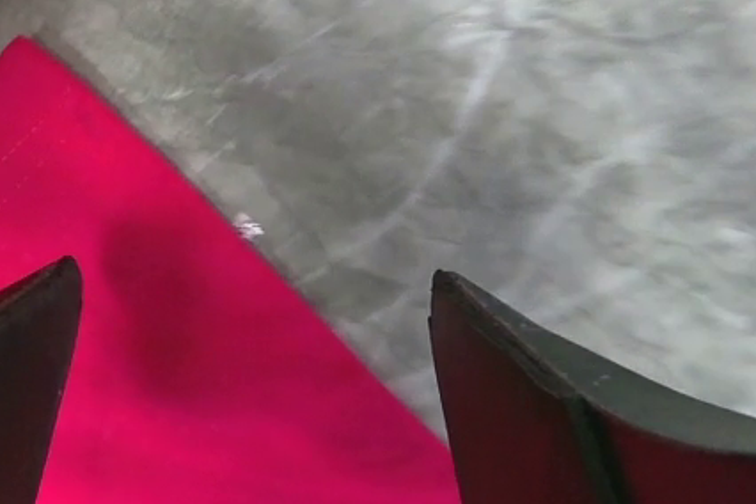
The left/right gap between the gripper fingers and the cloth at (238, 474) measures 0.005 m to the left.
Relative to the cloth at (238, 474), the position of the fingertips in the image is higher.
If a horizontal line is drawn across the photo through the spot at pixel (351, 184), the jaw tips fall below it.
